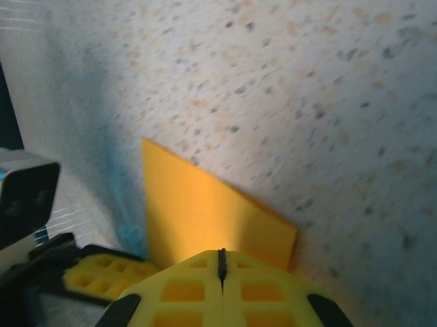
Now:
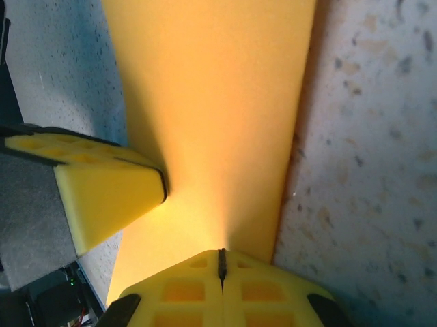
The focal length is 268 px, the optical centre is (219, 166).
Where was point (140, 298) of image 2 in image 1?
on the gripper
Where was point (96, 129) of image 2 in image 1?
[117, 228]
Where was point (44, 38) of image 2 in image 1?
[66, 136]
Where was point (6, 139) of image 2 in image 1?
[64, 280]
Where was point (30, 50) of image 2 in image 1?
[49, 132]
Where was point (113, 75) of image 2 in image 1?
[136, 204]
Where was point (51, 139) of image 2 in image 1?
[93, 269]
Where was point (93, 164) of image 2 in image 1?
hidden
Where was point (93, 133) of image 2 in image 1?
[114, 229]
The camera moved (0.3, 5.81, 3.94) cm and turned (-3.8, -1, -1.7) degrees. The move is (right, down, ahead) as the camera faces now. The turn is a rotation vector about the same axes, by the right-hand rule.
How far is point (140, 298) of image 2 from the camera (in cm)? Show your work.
Same point in image 1: it moves with the camera, so can't triangulate
Depth ≈ 6.2 cm
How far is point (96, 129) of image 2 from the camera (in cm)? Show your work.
Same point in image 1: (117, 228)
Lens distortion: small
Corrected for the turn = (117, 228) rotated by (3.8, 1, 1.7) degrees = (122, 206)
Disparity in y = 206 - 129 = 77 px
Pixels from centre = 206 - 166 = 40 px
Depth = (focal length * move down - pixels from centre * move ahead) / disparity = (268 * 5.81 - 40 * 3.94) / 77 = (1557.08 - 157.6) / 77 = 1399.48 / 77 = 18.2 cm
